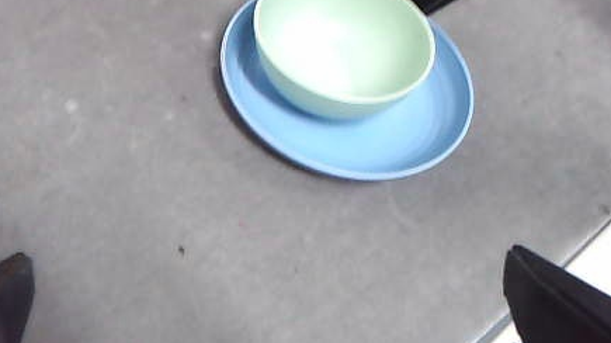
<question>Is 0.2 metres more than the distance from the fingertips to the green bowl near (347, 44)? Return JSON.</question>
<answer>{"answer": false}</answer>
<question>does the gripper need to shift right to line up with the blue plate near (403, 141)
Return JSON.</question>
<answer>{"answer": true}</answer>
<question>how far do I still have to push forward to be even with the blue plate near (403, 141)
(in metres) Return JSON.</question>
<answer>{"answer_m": 0.341}</answer>
